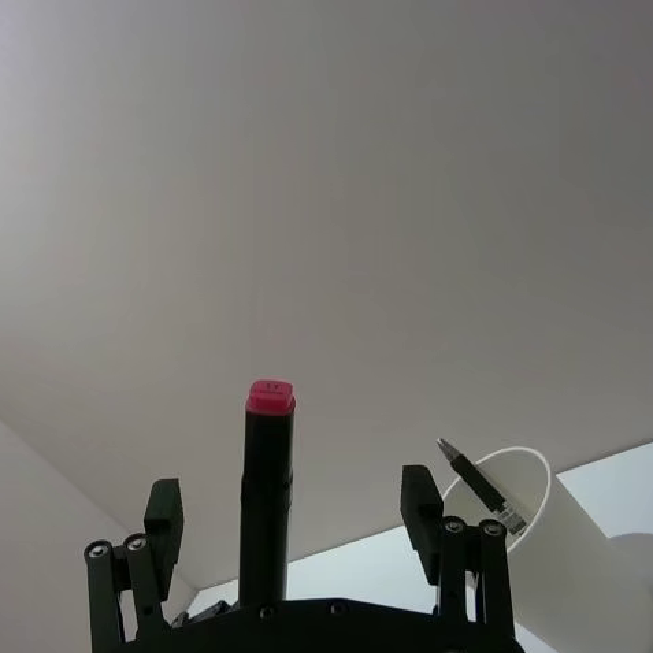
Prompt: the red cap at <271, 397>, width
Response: 1.3 cm

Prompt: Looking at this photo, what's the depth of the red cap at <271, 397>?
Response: 15.6 cm

